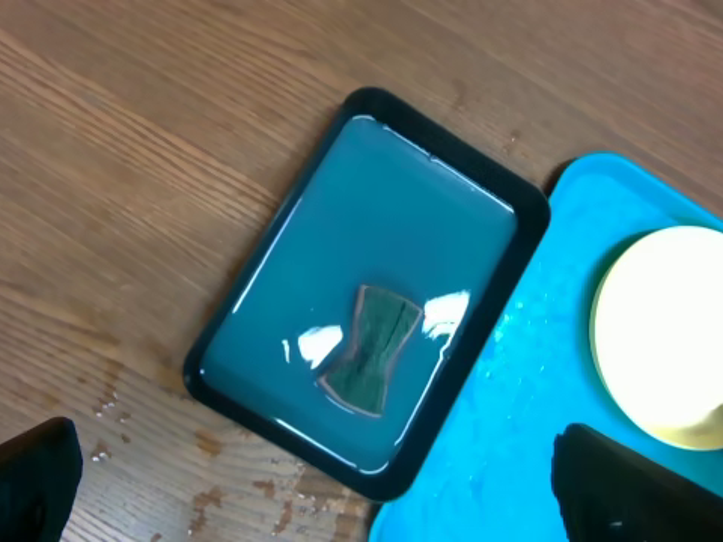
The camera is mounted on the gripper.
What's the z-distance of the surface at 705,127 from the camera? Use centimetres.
48.5 cm
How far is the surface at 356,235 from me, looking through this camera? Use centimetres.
40.0 cm
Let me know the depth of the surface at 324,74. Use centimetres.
41.3 cm
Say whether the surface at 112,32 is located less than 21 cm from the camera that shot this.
nope
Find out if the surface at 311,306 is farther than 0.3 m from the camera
yep
